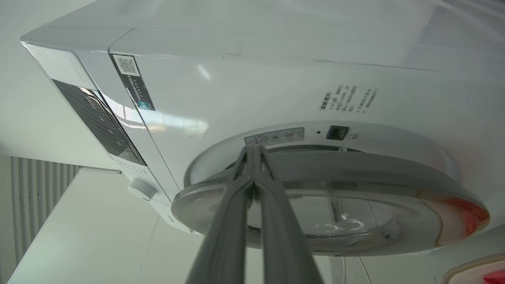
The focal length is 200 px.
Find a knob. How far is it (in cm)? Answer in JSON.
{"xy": [142, 189], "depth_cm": 39.1}
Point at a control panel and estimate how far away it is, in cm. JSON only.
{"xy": [98, 118], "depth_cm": 25.7}
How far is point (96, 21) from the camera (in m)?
0.215
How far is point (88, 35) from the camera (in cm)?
19.1
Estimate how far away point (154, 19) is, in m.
0.224
